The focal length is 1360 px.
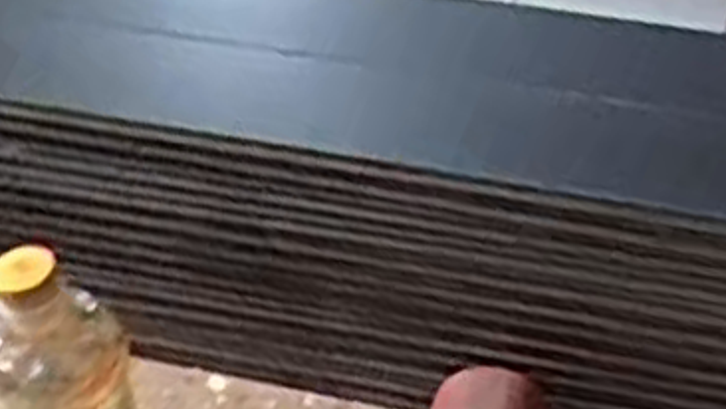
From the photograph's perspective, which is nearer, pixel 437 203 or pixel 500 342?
pixel 437 203

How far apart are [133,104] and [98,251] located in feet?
0.396

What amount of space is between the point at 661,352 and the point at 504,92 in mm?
170

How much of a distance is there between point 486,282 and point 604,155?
0.118 metres

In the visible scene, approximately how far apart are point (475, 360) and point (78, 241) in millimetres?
247

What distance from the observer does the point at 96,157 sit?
0.762m

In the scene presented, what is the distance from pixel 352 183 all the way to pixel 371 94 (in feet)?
0.350

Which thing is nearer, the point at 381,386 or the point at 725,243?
the point at 725,243

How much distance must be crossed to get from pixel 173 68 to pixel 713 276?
1.142 ft

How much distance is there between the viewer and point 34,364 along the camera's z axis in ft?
2.082

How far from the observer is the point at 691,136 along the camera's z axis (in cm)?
77.4

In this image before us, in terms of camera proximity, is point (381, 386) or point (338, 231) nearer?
point (338, 231)

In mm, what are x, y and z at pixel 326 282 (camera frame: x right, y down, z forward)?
(-21, 45, 783)

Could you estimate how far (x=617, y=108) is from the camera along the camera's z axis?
768 mm

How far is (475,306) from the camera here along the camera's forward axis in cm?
76.9

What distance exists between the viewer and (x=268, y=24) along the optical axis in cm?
79.1

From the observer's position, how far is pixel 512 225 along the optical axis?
28.19 inches

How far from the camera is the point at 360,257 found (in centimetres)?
76.1

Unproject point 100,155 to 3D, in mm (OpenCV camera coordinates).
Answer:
(-147, -27, 758)

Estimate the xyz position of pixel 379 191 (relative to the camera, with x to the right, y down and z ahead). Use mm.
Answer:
(9, -7, 718)

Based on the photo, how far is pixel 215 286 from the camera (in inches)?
31.80
